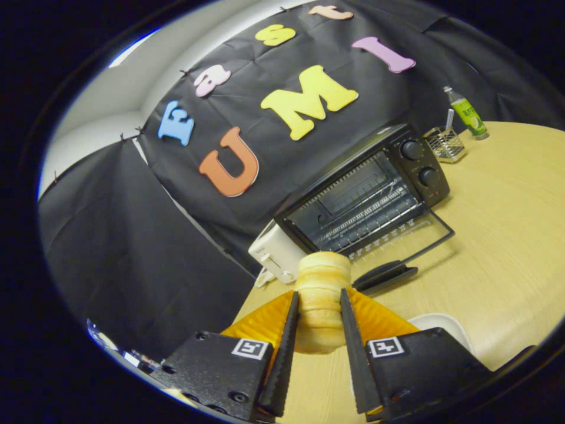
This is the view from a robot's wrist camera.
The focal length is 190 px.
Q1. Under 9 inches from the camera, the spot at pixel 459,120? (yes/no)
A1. no

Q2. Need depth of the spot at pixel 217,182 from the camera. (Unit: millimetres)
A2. 919 millimetres

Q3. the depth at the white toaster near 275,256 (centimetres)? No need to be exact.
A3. 45 centimetres

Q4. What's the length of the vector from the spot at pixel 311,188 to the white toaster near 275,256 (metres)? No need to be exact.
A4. 0.21 metres

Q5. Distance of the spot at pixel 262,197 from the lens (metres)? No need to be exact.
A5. 0.85 metres

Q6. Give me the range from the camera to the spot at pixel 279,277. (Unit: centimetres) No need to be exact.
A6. 47 centimetres

